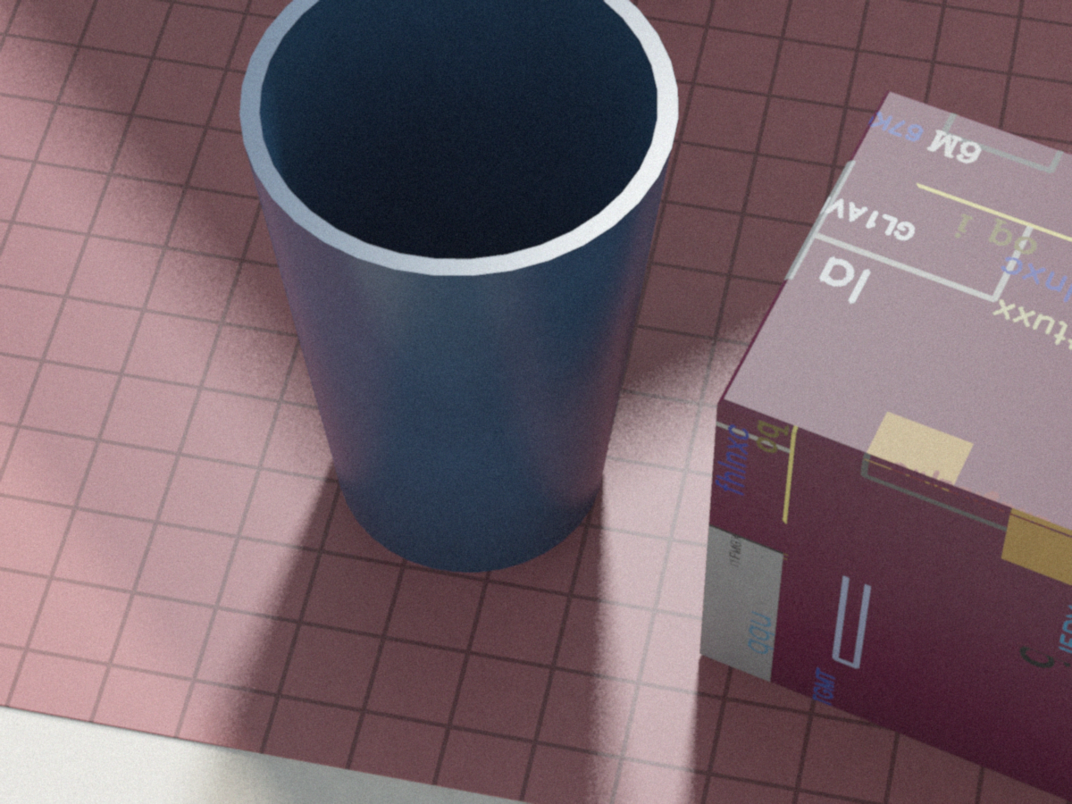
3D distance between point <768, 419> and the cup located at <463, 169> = 9 cm.
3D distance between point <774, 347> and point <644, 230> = 3 cm.
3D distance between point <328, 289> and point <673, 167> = 14 cm.
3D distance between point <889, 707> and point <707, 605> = 3 cm.
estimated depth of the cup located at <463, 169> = 58 cm.
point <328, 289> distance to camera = 52 cm.
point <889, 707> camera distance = 57 cm.
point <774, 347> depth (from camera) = 53 cm.
